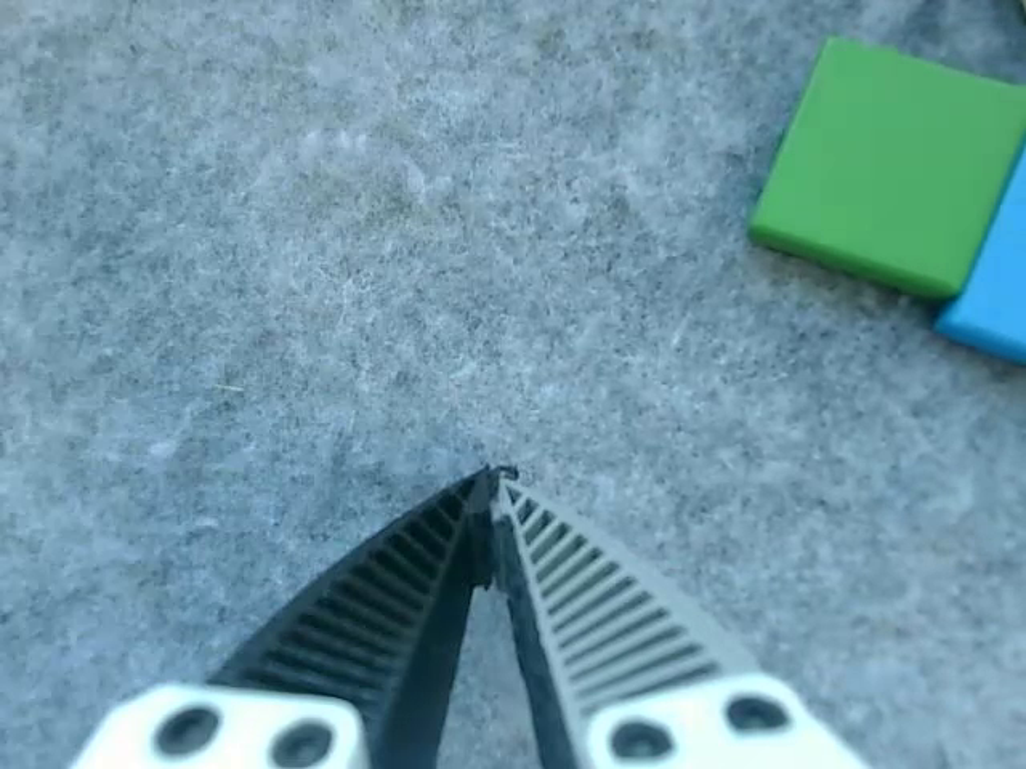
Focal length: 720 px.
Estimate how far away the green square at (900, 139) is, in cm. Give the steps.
Physical size ≈ 3.6 cm
Endpoints: (856, 273), (926, 62)
Apparent size = sqrt((926 - 856)^2 + (273 - 62)^2) = 222 px
Distance = focal length * physical size / apparent size = 720 * 3.6 / 222 = 11.7 cm
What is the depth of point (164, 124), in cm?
14.9
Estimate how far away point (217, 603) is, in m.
0.139
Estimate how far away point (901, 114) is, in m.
0.119
